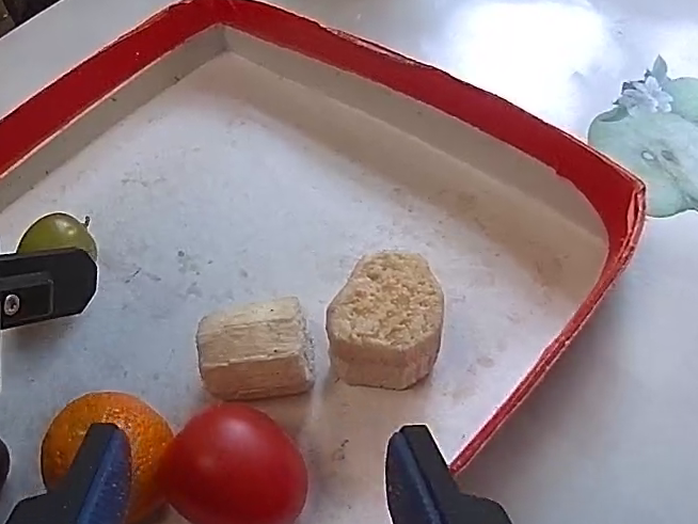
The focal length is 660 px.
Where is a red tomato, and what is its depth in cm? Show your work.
Position in the image: (234, 477)
Endpoints: (183, 426), (289, 523)
Apparent span = sqrt((289 - 183)**2 + (523 - 426)**2) = 144 px
Actual span ~ 3.3 cm
Distance = focal length * actual span / apparent span = 660 * 3.3 / 144 = 15.1 cm
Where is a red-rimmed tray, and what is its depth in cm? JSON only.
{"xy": [239, 145], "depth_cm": 24.2}
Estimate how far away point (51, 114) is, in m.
0.251
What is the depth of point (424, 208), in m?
0.205
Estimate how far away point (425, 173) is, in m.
0.215
